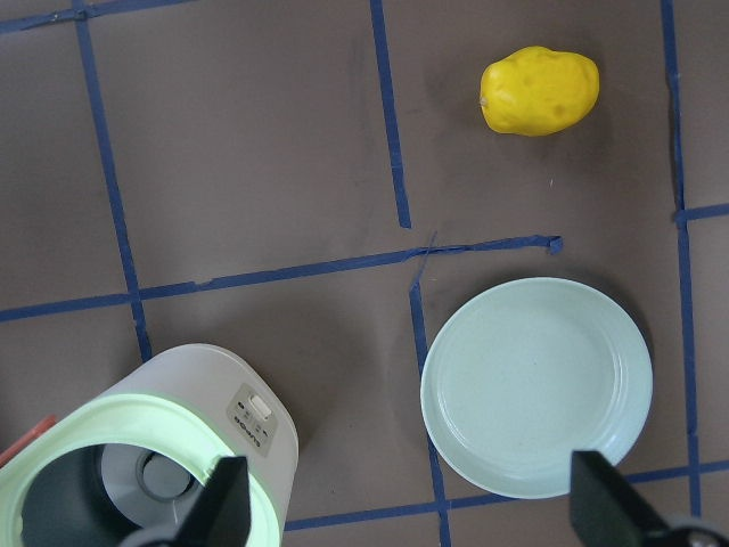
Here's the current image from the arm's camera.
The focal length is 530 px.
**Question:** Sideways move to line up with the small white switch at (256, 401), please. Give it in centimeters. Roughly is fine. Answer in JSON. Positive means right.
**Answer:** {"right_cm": -10}

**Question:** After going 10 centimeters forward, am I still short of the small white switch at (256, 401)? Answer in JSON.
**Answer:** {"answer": true}

